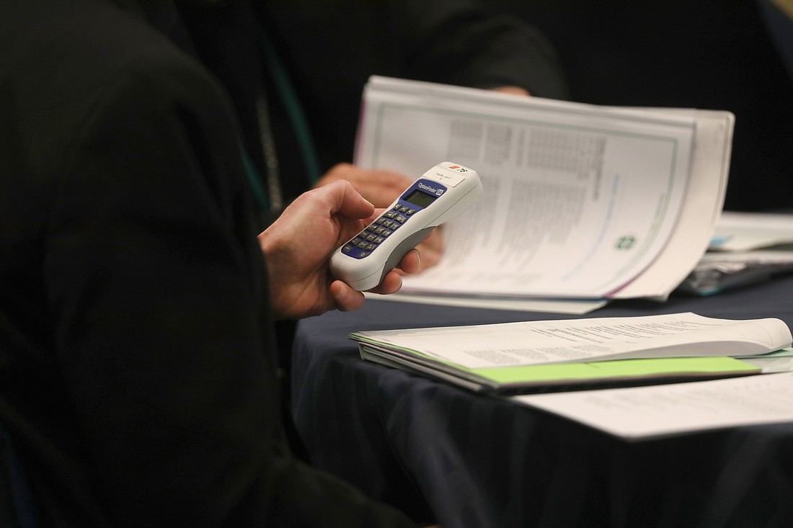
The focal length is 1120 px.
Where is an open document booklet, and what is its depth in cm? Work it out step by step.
Pixel: (555, 188)
Edges: (358, 150), (716, 217)
Size in pixels = sqrt((716 - 358)^2 + (217 - 150)^2) = 364 px
True size: about 30.0 cm
Depth = focal length * true size / size in pixels = 1120 * 30.0 / 364 = 92.3 cm
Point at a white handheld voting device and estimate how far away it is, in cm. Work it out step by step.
Pixel: (405, 223)
Edges: (337, 277), (473, 170)
Size in pixels = sqrt((473 - 337)^2 + (277 - 170)^2) = 173 px
True size: about 11.7 cm
Depth = focal length * true size / size in pixels = 1120 * 11.7 / 173 = 75.7 cm
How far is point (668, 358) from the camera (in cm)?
64.9
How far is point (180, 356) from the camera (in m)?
0.578
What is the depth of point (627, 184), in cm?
92.0
